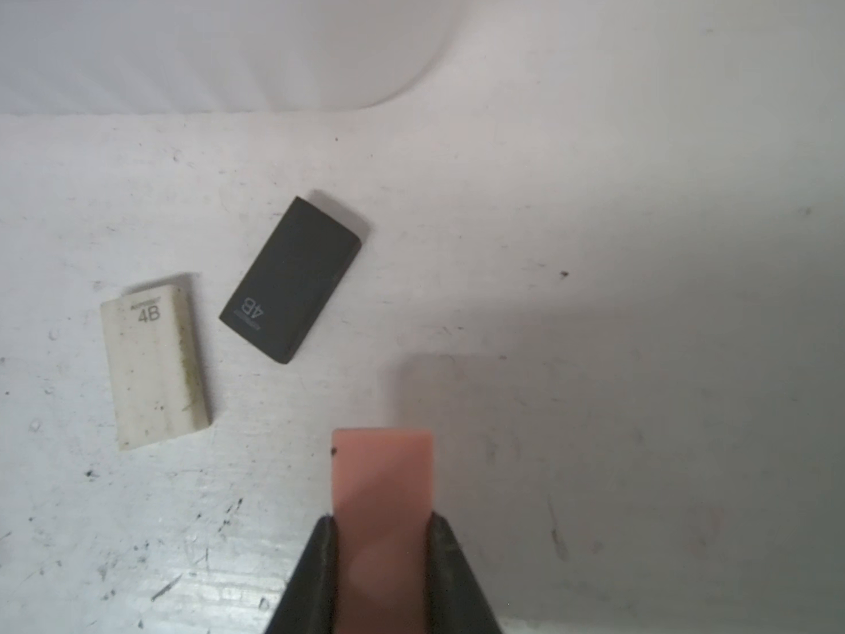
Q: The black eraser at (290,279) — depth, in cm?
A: 12.1 centimetres
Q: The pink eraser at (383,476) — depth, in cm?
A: 8.8 centimetres
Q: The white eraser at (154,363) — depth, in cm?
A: 12.0 centimetres
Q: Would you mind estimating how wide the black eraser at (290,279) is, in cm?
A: 2.6 centimetres
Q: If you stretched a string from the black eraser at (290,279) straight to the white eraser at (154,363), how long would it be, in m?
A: 0.049 metres
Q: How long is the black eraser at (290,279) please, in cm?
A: 4.5 centimetres
